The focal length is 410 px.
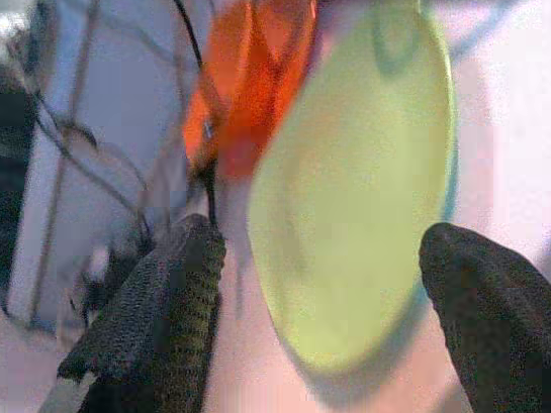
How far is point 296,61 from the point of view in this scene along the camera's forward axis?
0.40 metres

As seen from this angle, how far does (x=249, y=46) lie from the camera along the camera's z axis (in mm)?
385

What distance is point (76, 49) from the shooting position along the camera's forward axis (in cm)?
54.0

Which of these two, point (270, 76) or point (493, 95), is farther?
point (270, 76)

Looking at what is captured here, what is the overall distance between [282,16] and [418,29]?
259 mm

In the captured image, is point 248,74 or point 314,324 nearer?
point 314,324

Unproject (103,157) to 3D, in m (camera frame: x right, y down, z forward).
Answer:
(-0.256, -0.074, 0.615)

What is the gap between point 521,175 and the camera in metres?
0.17

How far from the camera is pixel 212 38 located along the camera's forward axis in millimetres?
503

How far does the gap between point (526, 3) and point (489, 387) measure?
0.604 ft

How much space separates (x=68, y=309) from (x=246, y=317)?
0.42m

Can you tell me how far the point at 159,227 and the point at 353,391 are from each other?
1.736 feet

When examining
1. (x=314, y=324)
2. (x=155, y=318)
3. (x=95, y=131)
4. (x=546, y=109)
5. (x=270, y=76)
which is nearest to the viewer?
(x=155, y=318)

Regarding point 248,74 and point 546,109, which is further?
point 248,74

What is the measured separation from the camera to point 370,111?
0.887 ft

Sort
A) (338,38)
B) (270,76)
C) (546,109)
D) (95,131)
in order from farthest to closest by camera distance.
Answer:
(95,131), (270,76), (338,38), (546,109)

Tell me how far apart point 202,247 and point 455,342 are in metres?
0.06

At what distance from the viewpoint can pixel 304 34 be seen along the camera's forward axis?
39.1cm

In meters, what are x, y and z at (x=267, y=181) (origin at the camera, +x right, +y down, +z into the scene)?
(-0.007, -0.023, 0.386)

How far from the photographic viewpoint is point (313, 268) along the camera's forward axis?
0.30m

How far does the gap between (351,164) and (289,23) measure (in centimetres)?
22.7

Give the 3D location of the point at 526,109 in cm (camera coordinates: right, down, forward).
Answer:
(11.0, -4.3, 17.5)

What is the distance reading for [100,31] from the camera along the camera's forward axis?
53.8 centimetres
